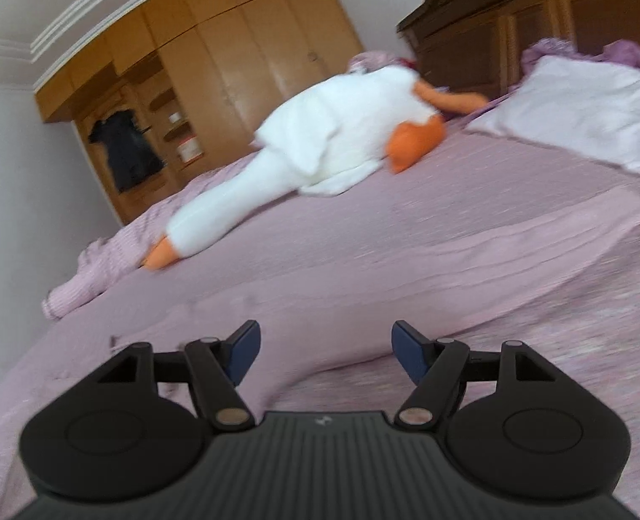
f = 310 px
<question>What distance separates the spot at 416,249 from the camera? Give it in cm.</question>
<answer>34.1 cm</answer>
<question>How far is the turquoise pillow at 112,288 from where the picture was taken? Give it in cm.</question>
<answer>No turquoise pillow in view</answer>
<question>Checking: how far is the spot at 99,226 from my camera right now? Give it in cm.</question>
<answer>258.2 cm</answer>
<question>Give the pixel coordinates of a bed.</question>
<answer>489,193</answer>
<question>Locate a white pillow with one point.</question>
<answer>573,109</answer>
<question>distance camera the garment at 405,269
Give it in cm.</question>
<answer>31.7 cm</answer>
